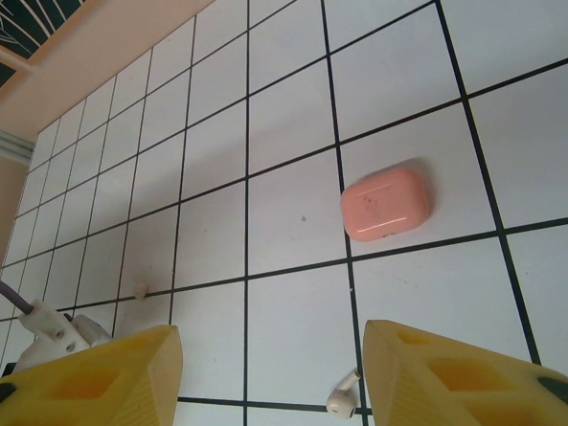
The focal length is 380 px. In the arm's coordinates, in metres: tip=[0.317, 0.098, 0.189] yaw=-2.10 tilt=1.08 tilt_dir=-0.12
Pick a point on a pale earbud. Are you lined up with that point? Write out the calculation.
Pale earbud: at (340, 402)
Going straight down, the gripper lands at: (454, 370)
Error right in the picture ≈ -0.072 m
Error up in the picture ≈ -0.015 m
Picture right, in the arm's axes = (cos(yaw), sin(yaw)) = (cos(-2.10), sin(-2.10)) = (-0.505, -0.863)
Picture up, in the arm's axes = (-sin(yaw), cos(yaw)) = (0.863, -0.505)
Move = error right × picture right + error up × picture up = -0.072 × (-0.505, -0.863) + (-0.015) × (0.863, -0.505) = (0.023, 0.070) m
New position = tip + move = (0.317, 0.098) + (0.023, 0.070) = (0.340, 0.168) m
Length of the move = √(0.023² + 0.070²) = 0.074 m
Lined up (within 0.02 m)? 0.074 ≥ 0.02, so no
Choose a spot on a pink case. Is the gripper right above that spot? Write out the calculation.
Pink case: at (387, 204)
Going straight down, the gripper lands at: (454, 370)
Error right in the picture ≈ -0.013 m
Error up in the picture ≈ 0.104 m
Picture right, in the arm's axes = (cos(yaw), sin(yaw)) = (cos(-2.10), sin(-2.10)) = (-0.505, -0.863)
Picture up, in the arm's axes = (-sin(yaw), cos(yaw)) = (0.863, -0.505)
Move = error right × picture right + error up × picture up = -0.013 × (-0.505, -0.863) + 0.104 × (0.863, -0.505) = (0.096, -0.041) m
New position = tip + move = (0.317, 0.098) + (0.096, -0.041) = (0.413, 0.057) m
Length of the move = √(0.096² + (-0.041)²) = 0.104 m
Lined up (within 0.02 m)? 0.104 ≥ 0.02, so no
